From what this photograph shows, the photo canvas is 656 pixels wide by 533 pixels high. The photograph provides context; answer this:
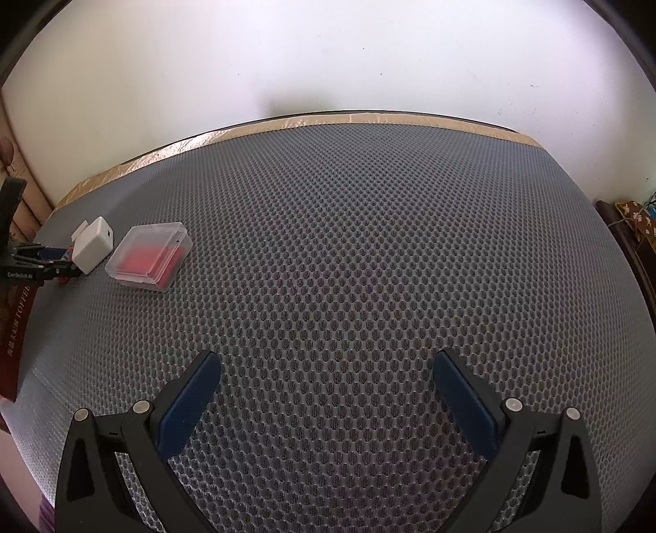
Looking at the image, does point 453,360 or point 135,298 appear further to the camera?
point 135,298

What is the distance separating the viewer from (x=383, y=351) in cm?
13.5

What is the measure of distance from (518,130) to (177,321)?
629 mm

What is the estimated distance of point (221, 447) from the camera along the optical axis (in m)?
0.109

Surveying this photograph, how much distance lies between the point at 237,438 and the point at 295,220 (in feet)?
0.547

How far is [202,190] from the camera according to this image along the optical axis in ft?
0.850

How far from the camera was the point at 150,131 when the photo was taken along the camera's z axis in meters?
0.371

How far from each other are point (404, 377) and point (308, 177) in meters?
0.203

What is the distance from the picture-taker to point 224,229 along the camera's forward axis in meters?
0.210

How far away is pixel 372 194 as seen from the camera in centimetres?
21.7

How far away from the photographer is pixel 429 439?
0.103m

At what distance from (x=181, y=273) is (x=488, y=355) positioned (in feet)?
0.756

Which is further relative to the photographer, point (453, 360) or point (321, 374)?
point (321, 374)

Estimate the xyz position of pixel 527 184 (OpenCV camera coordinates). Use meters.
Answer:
(0.239, -0.111, 0.220)

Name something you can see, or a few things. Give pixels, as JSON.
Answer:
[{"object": "charger", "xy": [92, 244]}]

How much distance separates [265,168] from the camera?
0.266 meters

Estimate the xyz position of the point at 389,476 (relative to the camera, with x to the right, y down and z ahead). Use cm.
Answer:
(3.0, 9.8, 9.4)
